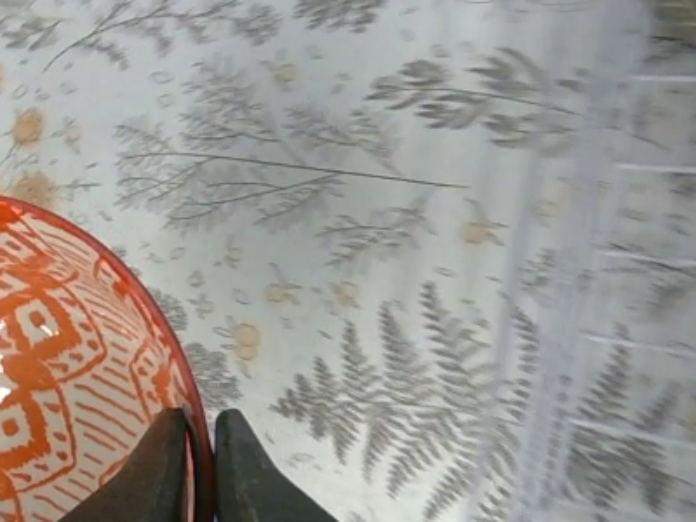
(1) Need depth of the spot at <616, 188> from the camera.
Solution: The spot at <616, 188> sits about 303 millimetres away.
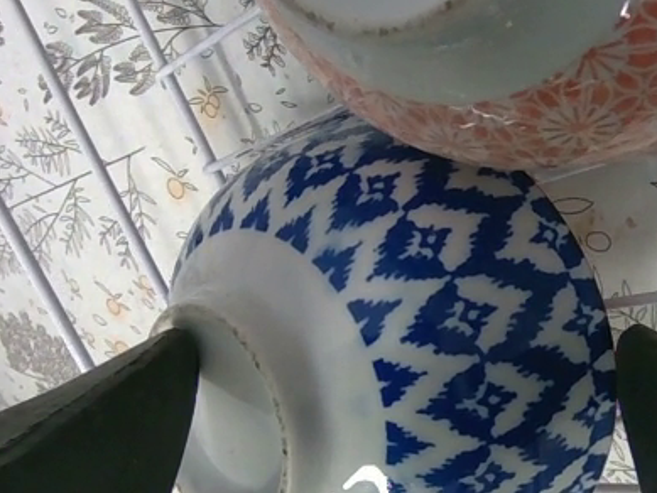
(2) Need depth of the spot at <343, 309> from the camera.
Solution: The spot at <343, 309> sits about 130 millimetres away.
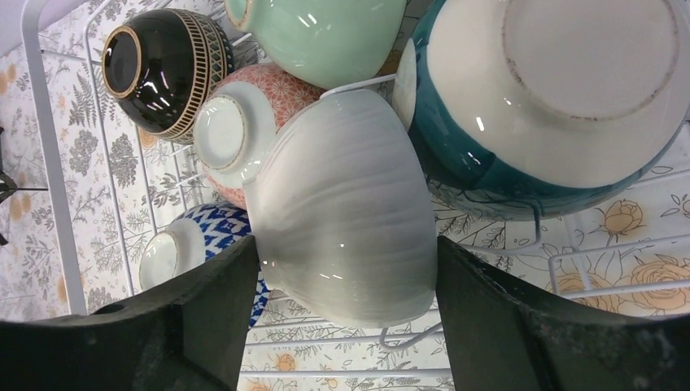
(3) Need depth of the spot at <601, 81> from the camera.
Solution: The spot at <601, 81> sits about 107 millimetres away.
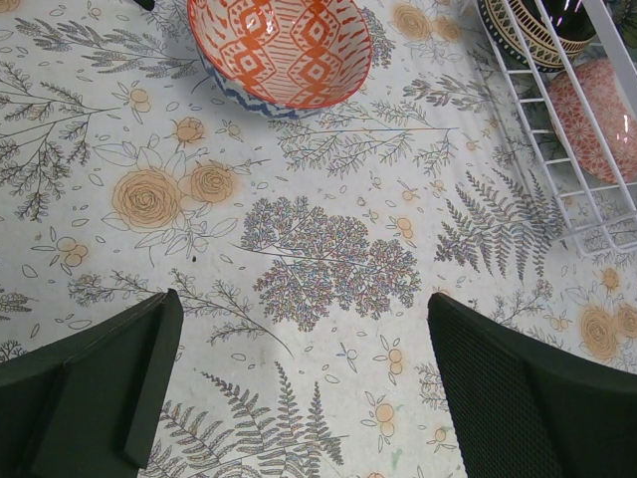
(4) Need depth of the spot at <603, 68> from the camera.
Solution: The spot at <603, 68> sits about 370 millimetres away.
